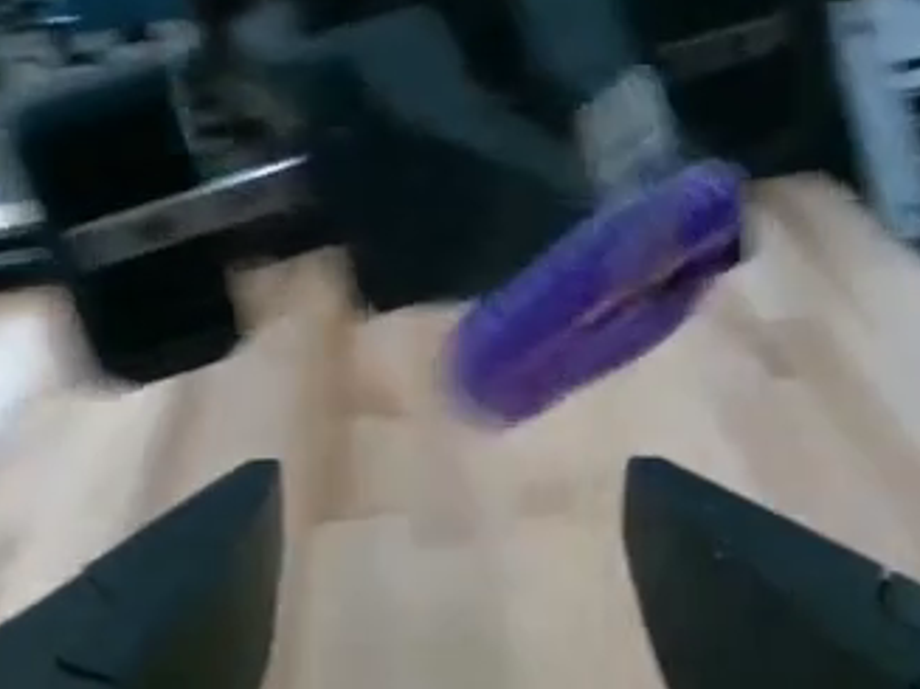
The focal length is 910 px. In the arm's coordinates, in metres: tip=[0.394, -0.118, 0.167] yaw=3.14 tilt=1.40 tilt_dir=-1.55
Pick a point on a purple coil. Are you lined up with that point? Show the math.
Purple coil: pixel (589, 307)
Going straight down, the gripper lands: below the image
Offset right in the image ≈ 0.018 m
Offset up in the image ≈ 0.010 m
Image right, in the arm's axes = (cos(yaw), sin(yaw)) = (cos(3.14), sin(3.14)) = (-1.000, 0.002)
Image up, in the arm's axes = (-sin(yaw), cos(yaw)) = (-0.002, -1.000)
Move = offset right * image right + offset up * image up = 0.018 * (-1.000, 0.002) + 0.010 * (-0.002, -1.000) = (-0.018, -0.010) m
New position = tip + move = (0.394, -0.118) + (-0.018, -0.010) = (0.376, -0.128) m
Length of the move = sqrt((-0.018)^2 + (-0.010)^2) = 0.021 m
Lined up (within 0.02 m)? 0.021 >= 0.02, so no
